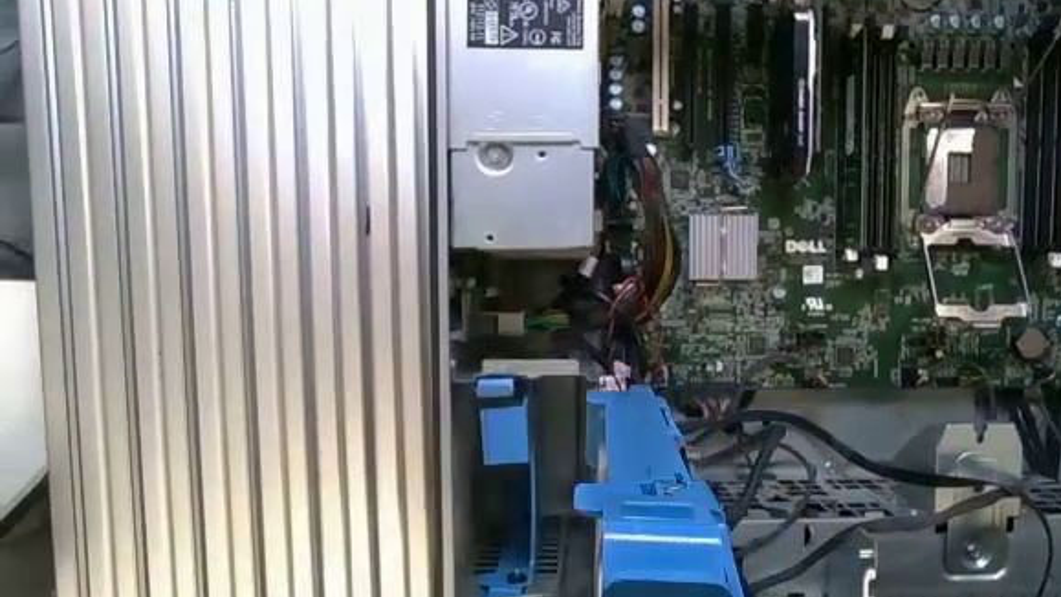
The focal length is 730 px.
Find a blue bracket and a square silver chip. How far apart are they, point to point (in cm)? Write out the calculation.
Blue bracket: pixel (669, 575), depth ~ 10.7 cm
Square silver chip: pixel (722, 240), depth ~ 47.4 cm
Offset in the image plane ~ 12.7 cm
Depth offset = 47.4 - 10.7 = 36.7 cm
Straight-line distance = sqrt(offset in the image plane**2 + depth offset**2) = sqrt(12.7**2 + 36.7**2) = 38.8 cm
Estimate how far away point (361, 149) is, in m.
0.492
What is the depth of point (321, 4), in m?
0.483
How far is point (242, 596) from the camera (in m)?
0.509
